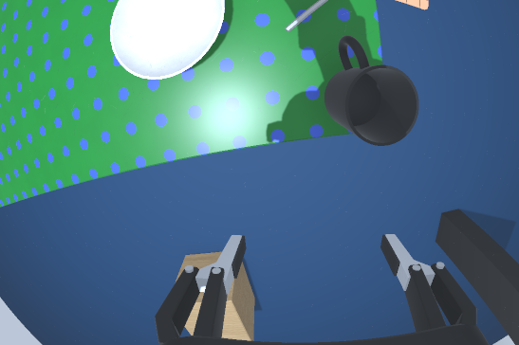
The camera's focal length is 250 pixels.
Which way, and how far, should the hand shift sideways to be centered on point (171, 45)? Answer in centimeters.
left by 16.3

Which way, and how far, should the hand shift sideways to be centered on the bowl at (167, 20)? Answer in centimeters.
left by 16.8

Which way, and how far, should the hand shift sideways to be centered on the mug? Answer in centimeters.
right by 8.2

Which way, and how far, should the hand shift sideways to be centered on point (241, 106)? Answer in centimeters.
left by 7.9

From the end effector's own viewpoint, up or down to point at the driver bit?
up

